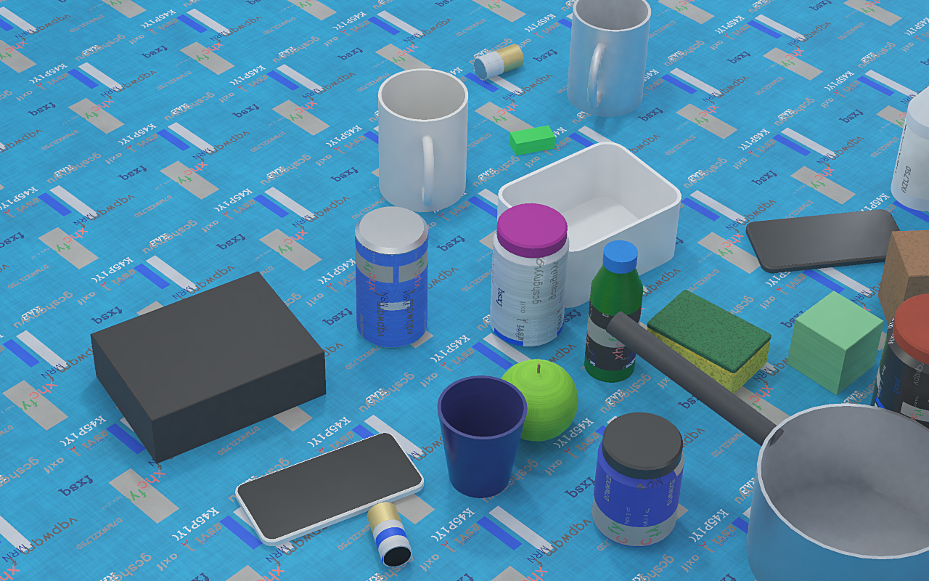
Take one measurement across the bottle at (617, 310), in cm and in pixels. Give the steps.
Actual size ≈ 4.6 cm
Edge pixels: (588, 308), (640, 313)
Size in pixels = √((640 - 588)² + (313 - 308)²) = 52 px
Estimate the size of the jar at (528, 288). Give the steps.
Actual size ≈ 13.4 cm
Edge pixels: (526, 346), (533, 203)
Size in pixels = √((533 - 526)² + (346 - 203)²) = 143 px
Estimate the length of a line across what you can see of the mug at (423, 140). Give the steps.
Actual size ≈ 8.6 cm
Edge pixels: (379, 140), (466, 140)
Size in pixels = 466 - 379 = 87 px
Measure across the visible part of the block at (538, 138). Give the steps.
Actual size ≈ 4.8 cm
Edge pixels: (509, 144), (554, 136)
Size in pixels = √((554 - 509)² + (144 - 136)²) = 46 px
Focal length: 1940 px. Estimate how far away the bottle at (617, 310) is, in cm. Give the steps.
Depth = focal length × actual size / size in pixels = 1940 × 4.6 / 52 = 171.6 cm
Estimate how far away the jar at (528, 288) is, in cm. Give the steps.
Depth = focal length × actual size / size in pixels = 1940 × 13.4 / 143 = 181.8 cm
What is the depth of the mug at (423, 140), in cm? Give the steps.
Depth = focal length × actual size / size in pixels = 1940 × 8.6 / 87 = 191.8 cm
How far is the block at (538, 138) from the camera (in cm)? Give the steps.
Depth = focal length × actual size / size in pixels = 1940 × 4.8 / 46 = 202.4 cm
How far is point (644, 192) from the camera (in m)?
1.913
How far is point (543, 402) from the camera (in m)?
1.665
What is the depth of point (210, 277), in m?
1.865
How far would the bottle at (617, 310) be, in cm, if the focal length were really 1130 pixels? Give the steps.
Depth = focal length × actual size / size in pixels = 1130 × 4.6 / 52 = 100.0 cm
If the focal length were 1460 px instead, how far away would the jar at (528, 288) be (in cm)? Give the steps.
Depth = focal length × actual size / size in pixels = 1460 × 13.4 / 143 = 136.8 cm
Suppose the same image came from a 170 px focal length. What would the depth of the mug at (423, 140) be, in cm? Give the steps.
Depth = focal length × actual size / size in pixels = 170 × 8.6 / 87 = 16.8 cm
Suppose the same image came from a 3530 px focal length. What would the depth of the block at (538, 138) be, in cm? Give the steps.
Depth = focal length × actual size / size in pixels = 3530 × 4.8 / 46 = 368.3 cm
